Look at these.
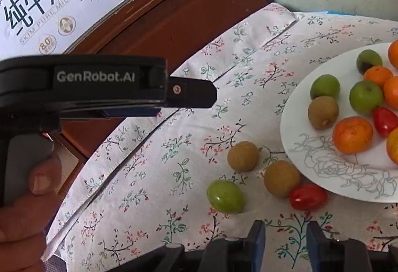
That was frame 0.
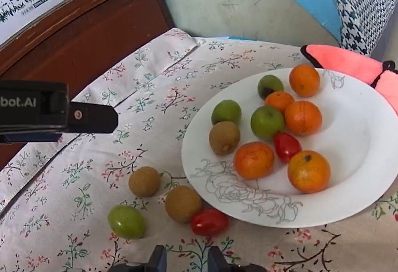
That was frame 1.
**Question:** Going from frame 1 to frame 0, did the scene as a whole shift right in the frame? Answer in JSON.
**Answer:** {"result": "yes"}

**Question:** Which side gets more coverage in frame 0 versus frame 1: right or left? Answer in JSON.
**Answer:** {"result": "left"}

